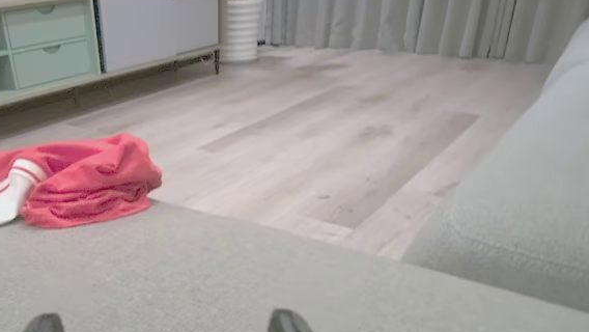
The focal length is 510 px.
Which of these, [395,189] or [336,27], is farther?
[336,27]

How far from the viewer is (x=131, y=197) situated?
0.515 metres

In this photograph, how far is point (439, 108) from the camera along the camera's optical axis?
8.113 feet

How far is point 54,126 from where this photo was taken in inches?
85.69

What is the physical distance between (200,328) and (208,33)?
292.5cm

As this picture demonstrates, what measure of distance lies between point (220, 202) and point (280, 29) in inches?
117.41

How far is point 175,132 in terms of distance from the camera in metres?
2.101

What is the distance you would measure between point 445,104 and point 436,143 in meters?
0.607

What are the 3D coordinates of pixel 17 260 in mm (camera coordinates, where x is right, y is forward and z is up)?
(-222, 376, -71)

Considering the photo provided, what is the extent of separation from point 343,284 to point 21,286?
23.6cm

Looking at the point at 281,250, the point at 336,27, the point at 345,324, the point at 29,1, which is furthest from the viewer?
the point at 336,27

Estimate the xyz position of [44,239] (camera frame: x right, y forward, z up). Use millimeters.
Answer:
(-218, 419, -59)

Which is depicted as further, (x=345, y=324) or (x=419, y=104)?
(x=419, y=104)

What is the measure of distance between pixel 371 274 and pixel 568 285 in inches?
8.52

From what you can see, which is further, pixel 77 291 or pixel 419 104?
pixel 419 104

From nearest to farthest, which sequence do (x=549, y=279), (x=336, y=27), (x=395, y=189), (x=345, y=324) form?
(x=345, y=324) < (x=549, y=279) < (x=395, y=189) < (x=336, y=27)

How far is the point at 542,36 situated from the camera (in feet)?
11.643

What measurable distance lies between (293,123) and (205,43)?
3.656ft

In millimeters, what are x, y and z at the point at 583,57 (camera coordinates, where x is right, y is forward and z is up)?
(711, 1589, 255)

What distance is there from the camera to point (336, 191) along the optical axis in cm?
155.9

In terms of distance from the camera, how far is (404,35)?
3884mm

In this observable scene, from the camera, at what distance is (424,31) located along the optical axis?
3.817m

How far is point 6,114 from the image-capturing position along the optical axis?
2.361m
